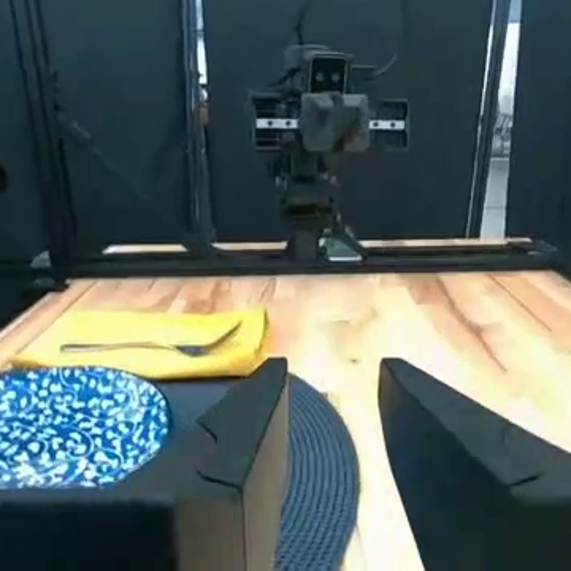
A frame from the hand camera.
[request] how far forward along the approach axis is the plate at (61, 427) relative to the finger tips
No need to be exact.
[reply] 9in
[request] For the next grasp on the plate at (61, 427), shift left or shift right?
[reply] left
